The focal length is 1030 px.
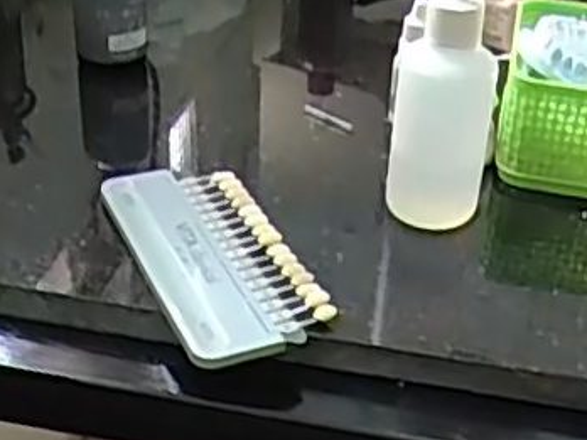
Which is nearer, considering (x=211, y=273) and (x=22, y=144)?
(x=211, y=273)

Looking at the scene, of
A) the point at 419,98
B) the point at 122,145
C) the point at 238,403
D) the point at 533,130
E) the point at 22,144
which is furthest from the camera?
the point at 22,144

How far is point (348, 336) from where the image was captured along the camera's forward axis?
1.482 ft

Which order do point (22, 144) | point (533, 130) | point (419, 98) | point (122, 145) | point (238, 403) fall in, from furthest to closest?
1. point (22, 144)
2. point (122, 145)
3. point (533, 130)
4. point (419, 98)
5. point (238, 403)

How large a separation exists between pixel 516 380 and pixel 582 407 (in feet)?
0.103

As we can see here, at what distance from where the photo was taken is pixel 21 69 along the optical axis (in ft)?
2.646

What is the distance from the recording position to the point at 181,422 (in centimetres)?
44.5

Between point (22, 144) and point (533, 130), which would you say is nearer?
point (533, 130)

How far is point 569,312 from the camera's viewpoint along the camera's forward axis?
1.533 feet

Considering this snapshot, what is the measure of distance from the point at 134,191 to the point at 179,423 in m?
0.135

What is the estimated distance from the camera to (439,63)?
0.482 m

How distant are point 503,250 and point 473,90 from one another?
13.0cm

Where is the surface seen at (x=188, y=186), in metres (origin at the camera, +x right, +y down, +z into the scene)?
(-0.055, -0.018, 0.548)

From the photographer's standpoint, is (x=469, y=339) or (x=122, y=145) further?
(x=122, y=145)

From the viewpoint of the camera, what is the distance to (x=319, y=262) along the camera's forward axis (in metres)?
0.493

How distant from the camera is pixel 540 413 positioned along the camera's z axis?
44.4cm

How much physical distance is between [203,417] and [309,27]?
18.63 inches

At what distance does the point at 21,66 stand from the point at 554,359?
1.709 ft

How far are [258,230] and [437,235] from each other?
9.3cm

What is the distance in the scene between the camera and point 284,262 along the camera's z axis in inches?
19.02

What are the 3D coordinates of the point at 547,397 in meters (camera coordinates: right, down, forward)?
(0.110, 0.077, 0.440)

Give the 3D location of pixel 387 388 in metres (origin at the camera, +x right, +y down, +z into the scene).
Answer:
(0.042, 0.075, 0.455)

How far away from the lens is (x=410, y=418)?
17.96 inches
